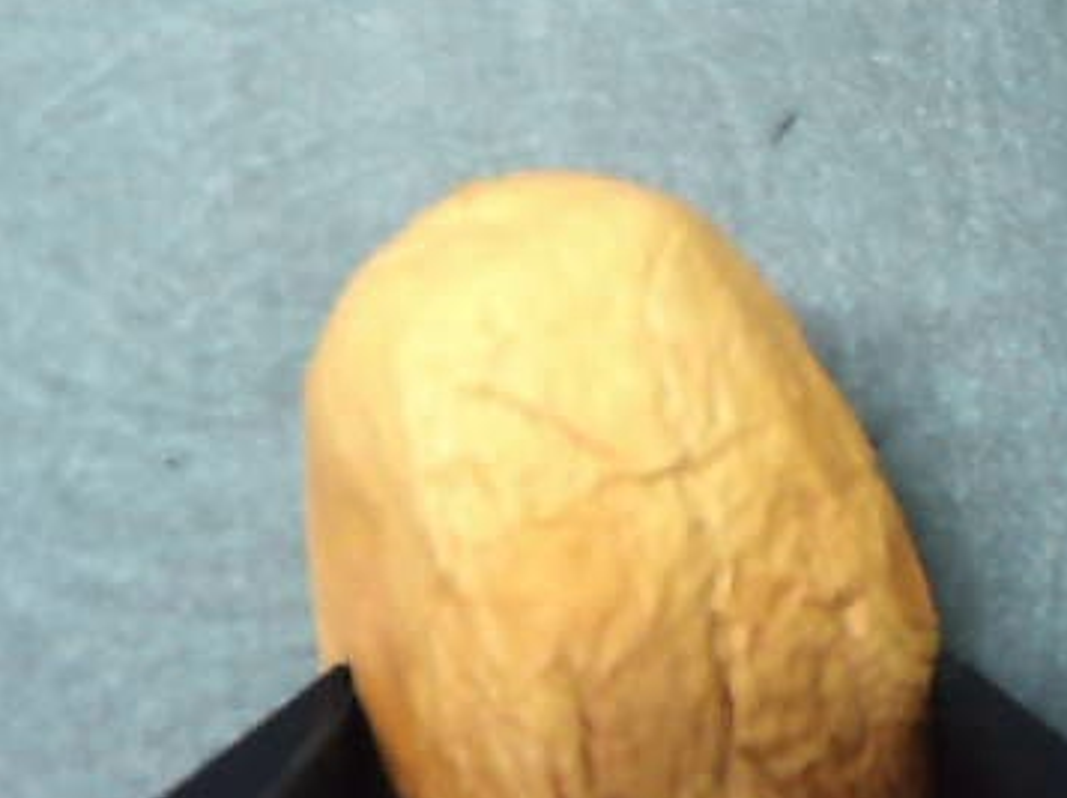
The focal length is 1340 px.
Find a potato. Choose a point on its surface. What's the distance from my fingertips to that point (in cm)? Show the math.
Where the fingertips would meet: at (650, 711), depth: about 12.3 cm
Potato: at (626, 602), depth: about 9.9 cm
Ahead = object depth - fingertip depth = 9.9 - 12.3 = -2.4 cm
Right of the fingertips: about -0.2 cm
Down from the fingertips: about -1.4 cm
Distance = sqrt(ahead^2 + right^2 + down^2) = sqrt((-2.4)^2 + (-0.2)^2 + (-1.4)^2) = 2.8 cm
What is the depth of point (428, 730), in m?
0.101
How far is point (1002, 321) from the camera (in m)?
0.161
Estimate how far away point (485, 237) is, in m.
0.111
